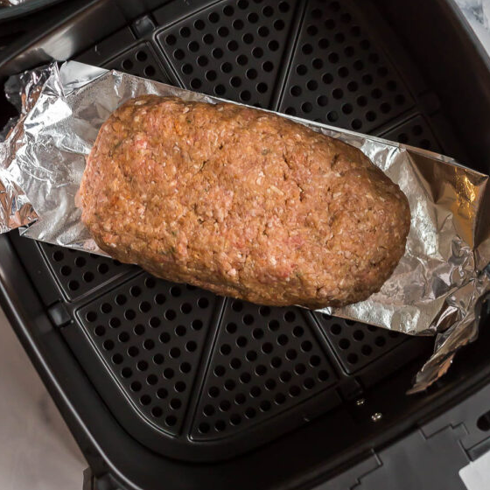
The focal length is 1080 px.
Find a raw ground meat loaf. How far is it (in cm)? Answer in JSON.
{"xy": [242, 203], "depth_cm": 57.1}
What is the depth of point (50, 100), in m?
0.605
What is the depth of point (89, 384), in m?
0.600
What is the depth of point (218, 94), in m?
0.620
